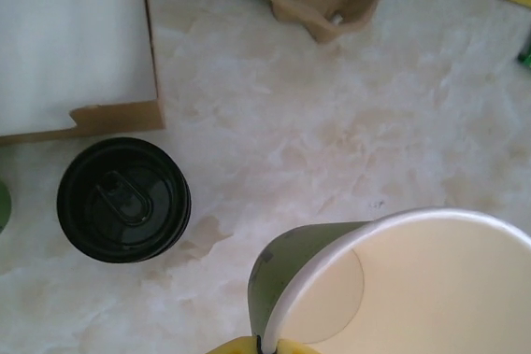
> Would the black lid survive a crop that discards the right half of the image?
yes
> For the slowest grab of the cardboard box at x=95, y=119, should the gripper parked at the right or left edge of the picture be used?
right
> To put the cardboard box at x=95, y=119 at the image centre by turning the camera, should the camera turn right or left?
left
